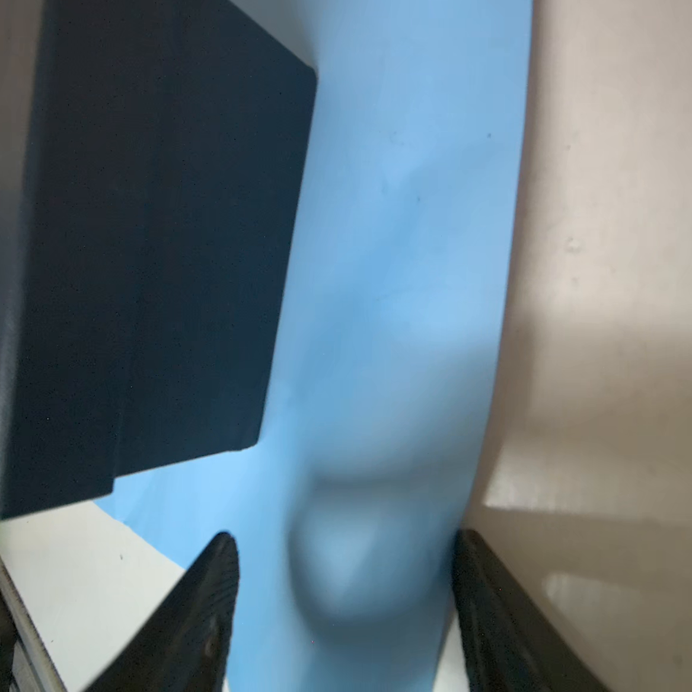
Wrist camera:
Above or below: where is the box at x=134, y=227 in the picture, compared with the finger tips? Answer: above
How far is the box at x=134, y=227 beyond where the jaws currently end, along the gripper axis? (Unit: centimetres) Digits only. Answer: 3.1
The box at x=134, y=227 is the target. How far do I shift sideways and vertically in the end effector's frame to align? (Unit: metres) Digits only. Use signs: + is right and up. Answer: (-0.048, 0.065)
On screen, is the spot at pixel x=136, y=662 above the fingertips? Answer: no
